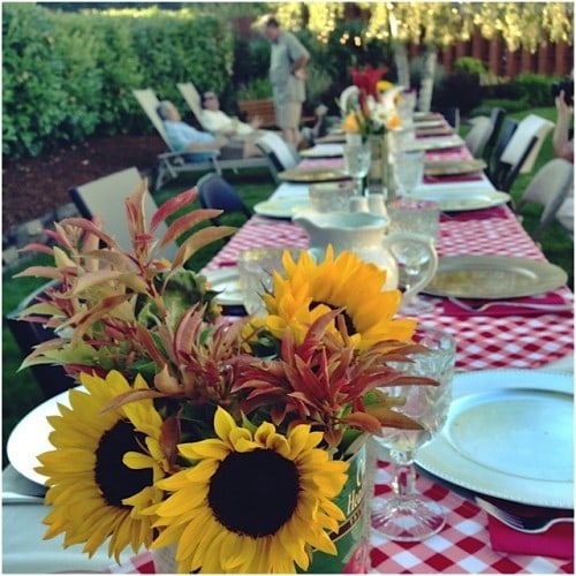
**Question:** From where the camera stands, is the silverware at x=510, y=304 or the sunflower bouquet at x=207, y=395 closer? Use a full sentence.
**Answer:** Between the silverware at x=510, y=304 and the sunflower bouquet at x=207, y=395, the one more in the foreground is the sunflower bouquet.

**Question:** i wonder if the sunflower bouquet at x=207, y=395 is wider than 0.2 metres
**Answer:** yes

**Question:** Tell me the distance between the white ceramic pitcher at x=363, y=242 and the silverware at x=510, y=304. Give it in m. Use a full sentence.
**Answer:** The distance of the white ceramic pitcher at x=363, y=242 from the silverware at x=510, y=304 is about 0.3 metres.

**Question:** what length is the white ceramic pitcher
Give it in m. Use a full sentence.
**Answer:** Measured end to end, the white ceramic pitcher is approximately 0.2 metres.

**Question:** How far into the scene is the white ceramic pitcher, counting from the camera in m? Use a full sentence.
**Answer:** The white ceramic pitcher appears at a camera distance of 1.6 metres.

